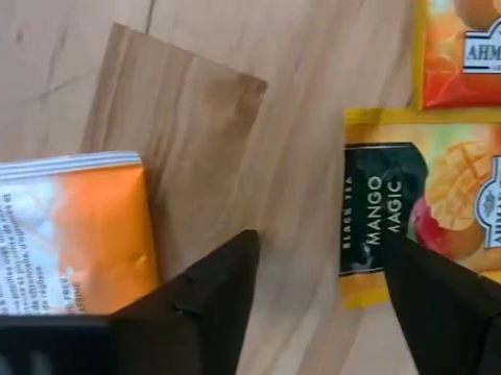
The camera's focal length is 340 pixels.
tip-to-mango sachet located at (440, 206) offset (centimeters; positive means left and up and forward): [-4.0, +1.1, +1.1]
